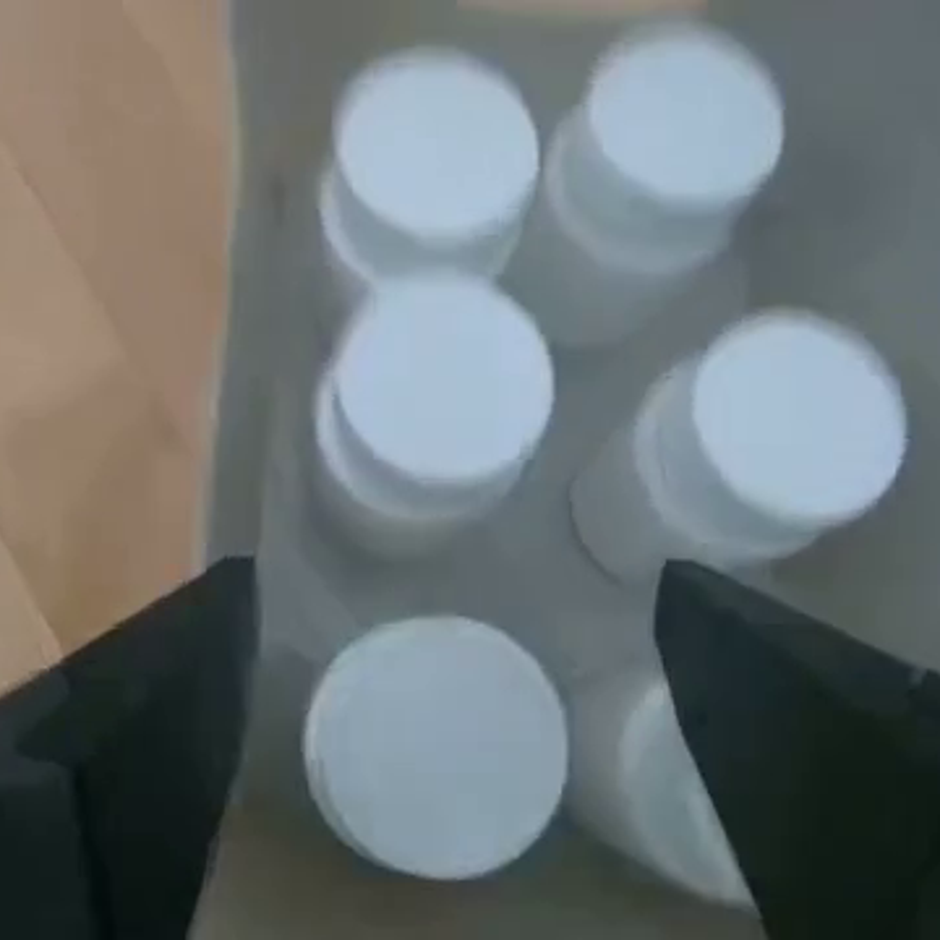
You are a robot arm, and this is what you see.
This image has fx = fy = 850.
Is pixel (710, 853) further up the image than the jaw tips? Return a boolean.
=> False.
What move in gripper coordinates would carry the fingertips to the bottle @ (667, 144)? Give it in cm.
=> In the tool frame, the offset from the fingertips to the bottle @ (667, 144) is 4.4 cm to the right, 5.7 cm up and 7.2 cm forward.
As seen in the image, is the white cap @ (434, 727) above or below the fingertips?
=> In the image, the white cap @ (434, 727) is below the fingertips.
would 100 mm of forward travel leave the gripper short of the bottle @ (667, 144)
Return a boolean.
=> False
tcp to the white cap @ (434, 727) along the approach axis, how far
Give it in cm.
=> 0.9 cm or so.
